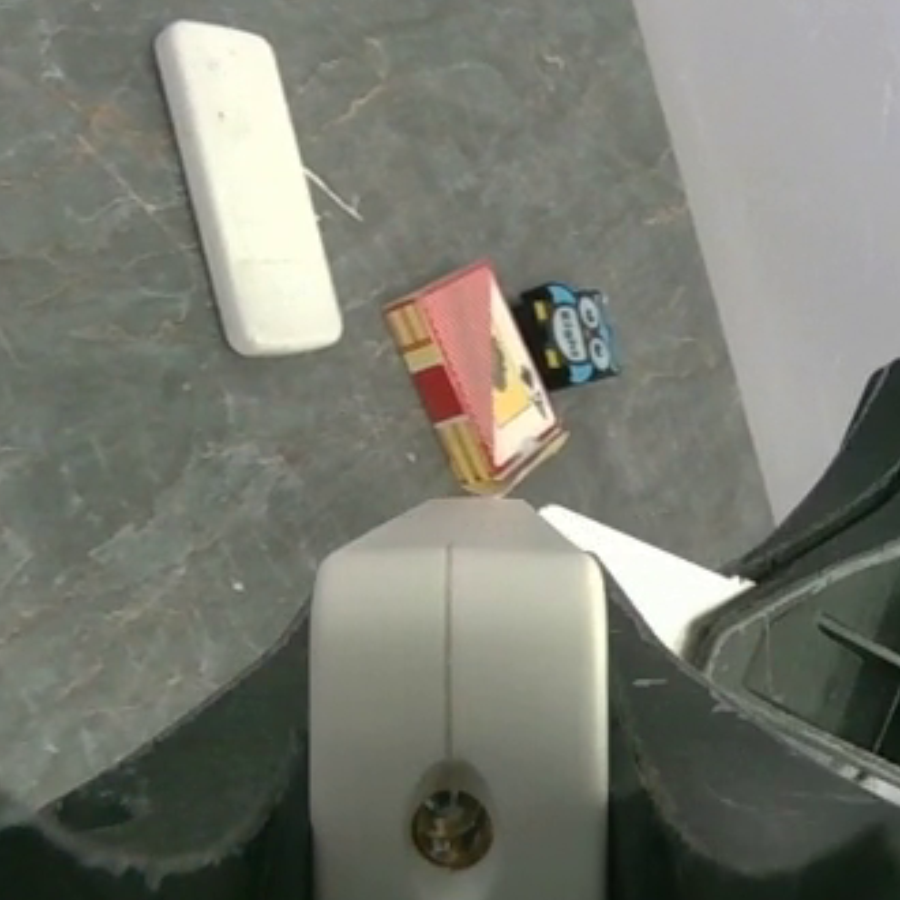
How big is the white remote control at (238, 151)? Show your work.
Real size ~ 13.3 cm
Opposite edges: (206, 25), (290, 353)
Size in the image = sqrt((290 - 206)**2 + (353 - 25)**2) = 339 px
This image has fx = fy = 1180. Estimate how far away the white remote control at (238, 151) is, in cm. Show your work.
Distance = focal length * real size / size in the image = 1180 * 13.3 / 339 = 46.3 cm
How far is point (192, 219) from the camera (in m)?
0.456
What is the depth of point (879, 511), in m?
0.265
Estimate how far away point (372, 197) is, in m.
0.545
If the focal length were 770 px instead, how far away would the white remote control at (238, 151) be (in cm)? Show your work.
Distance = focal length * real size / size in the image = 770 * 13.3 / 339 = 30.2 cm
